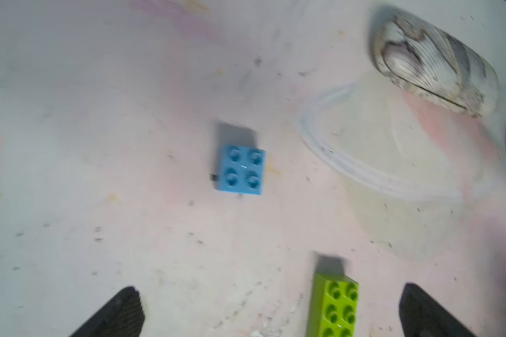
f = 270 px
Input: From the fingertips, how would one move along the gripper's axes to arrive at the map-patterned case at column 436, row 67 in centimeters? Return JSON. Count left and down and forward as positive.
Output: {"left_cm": -15.7, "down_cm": -2.4, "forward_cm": 19.3}
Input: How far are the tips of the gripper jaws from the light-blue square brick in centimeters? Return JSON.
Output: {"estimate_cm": 11.2}
